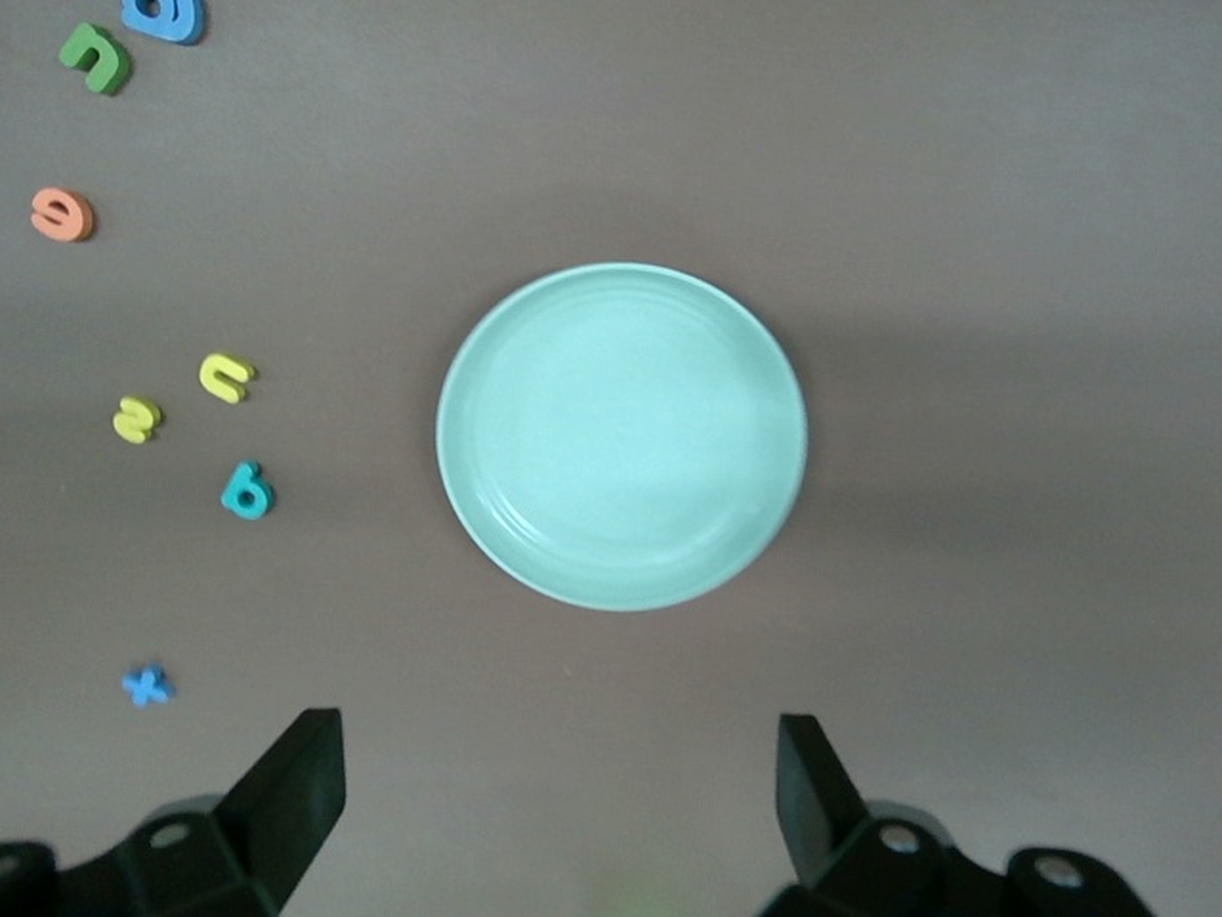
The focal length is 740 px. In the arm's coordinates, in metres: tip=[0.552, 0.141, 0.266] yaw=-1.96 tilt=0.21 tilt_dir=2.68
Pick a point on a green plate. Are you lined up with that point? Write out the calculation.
Green plate: pixel (623, 436)
Spot straight below the gripper: (598, 414)
Offset right in the image: about 0.014 m
Offset up in the image: about -0.014 m
Image right, in the arm's axes = (cos(yaw), sin(yaw)) = (cos(-1.96), sin(-1.96)) = (-0.379, -0.925)
Image up, in the arm's axes = (-sin(yaw), cos(yaw)) = (0.925, -0.379)
Move = offset right * image right + offset up * image up = 0.014 * (-0.379, -0.925) + (-0.014) * (0.925, -0.379) = (-0.018, -0.008) m
Target = tip + move = (0.552, 0.141) + (-0.018, -0.008) = (0.534, 0.133) m
Length of the move = sqrt((-0.018)^2 + (-0.008)^2) = 0.01970 m
Lined up (within 0.02 m)? 0.01970 < 0.02, so yes
